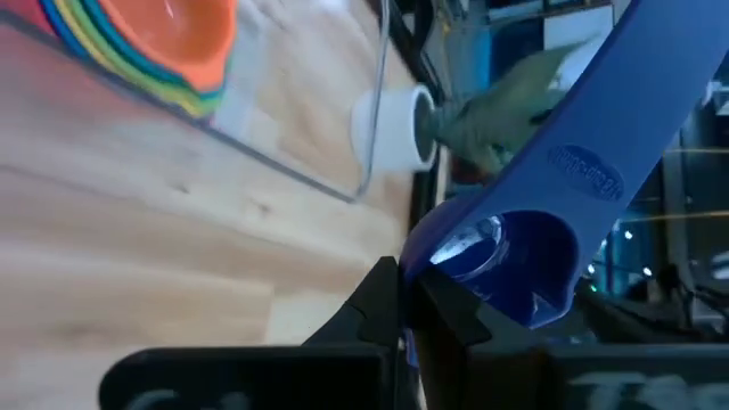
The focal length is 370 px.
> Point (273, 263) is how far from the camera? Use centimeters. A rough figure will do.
Looks like 31 cm.
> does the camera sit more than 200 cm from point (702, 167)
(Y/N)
Y
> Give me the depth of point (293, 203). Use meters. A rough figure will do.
Close to 0.33 m.
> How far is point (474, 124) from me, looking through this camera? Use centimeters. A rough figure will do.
Somewhere near 37 cm.
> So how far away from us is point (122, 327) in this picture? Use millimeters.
Maybe 197 mm.
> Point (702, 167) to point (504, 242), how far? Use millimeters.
Just about 4239 mm.
